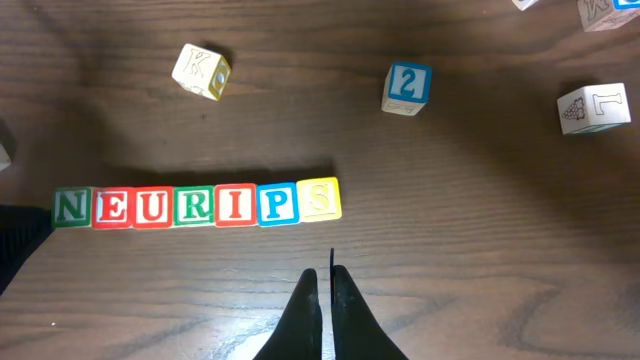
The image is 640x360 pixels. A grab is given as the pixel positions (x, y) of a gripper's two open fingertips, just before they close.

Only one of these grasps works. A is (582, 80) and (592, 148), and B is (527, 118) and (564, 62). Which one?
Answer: A

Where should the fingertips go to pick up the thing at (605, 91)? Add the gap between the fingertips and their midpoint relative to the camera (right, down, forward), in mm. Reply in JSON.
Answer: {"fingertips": [[575, 79], [582, 150]], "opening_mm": 59, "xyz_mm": [212, -52, 260]}

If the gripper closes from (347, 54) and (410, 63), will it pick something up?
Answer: No

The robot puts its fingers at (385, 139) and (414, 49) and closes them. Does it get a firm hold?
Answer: Yes

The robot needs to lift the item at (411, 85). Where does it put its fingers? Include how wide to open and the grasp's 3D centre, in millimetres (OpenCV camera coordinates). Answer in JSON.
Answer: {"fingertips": [[370, 88], [434, 100]], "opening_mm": 53, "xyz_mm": [70, -69, 264]}

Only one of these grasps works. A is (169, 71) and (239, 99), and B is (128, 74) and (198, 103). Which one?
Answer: A

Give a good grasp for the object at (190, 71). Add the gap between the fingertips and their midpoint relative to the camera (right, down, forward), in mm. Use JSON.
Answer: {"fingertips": [[159, 94], [257, 67]], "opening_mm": 84, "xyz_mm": [-90, -81, 268]}

